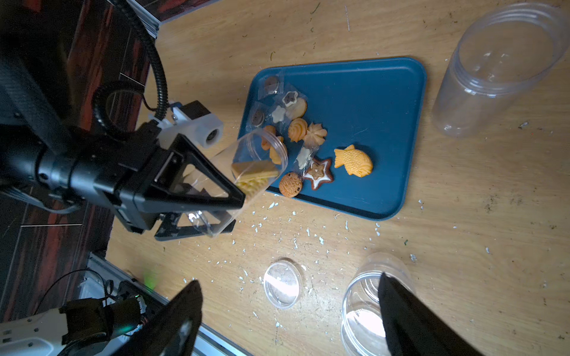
(1) Hey, which is nearer the camera, the blue tray at (385, 123) or pixel (72, 176)? Use a full sentence.
Solution: Between pixel (72, 176) and the blue tray at (385, 123), the nearer to the camera turns out to be pixel (72, 176).
(2) Give me the range from the camera to pixel (238, 212). Use millimetres. A rough figure will do. Use a full sentence.
Solution: The distance between the lens and pixel (238, 212) is 191 millimeters.
(3) distance from camera to pixel (508, 224)? Use millimetres. A rough figure will do. Use a full sentence.
Solution: From the viewpoint of this photo, pixel (508, 224) is 219 millimeters away.
